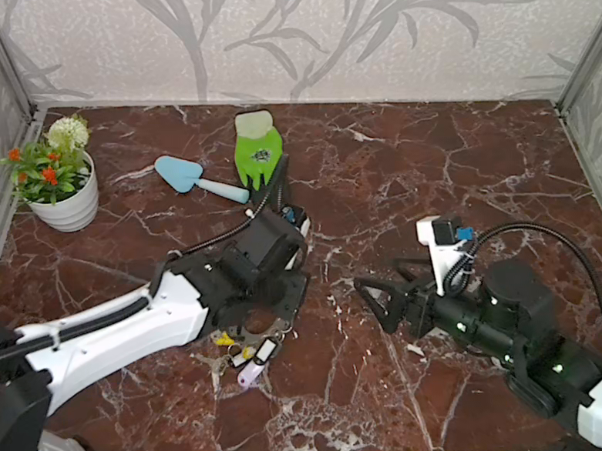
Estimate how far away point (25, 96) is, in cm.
123.2
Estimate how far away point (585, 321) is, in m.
0.927
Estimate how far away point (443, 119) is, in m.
1.215
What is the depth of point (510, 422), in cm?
83.1
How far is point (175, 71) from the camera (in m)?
1.206
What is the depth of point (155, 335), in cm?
53.3
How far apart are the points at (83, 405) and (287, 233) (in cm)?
45.1
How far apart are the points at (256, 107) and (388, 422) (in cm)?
67.2
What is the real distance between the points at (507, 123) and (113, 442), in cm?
95.6
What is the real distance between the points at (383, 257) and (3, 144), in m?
0.814
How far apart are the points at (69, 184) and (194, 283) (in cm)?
42.8
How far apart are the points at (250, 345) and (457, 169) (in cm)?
54.9
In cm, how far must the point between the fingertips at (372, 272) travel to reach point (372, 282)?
6.1
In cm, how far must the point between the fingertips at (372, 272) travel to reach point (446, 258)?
11.4
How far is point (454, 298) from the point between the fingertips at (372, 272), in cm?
11.9
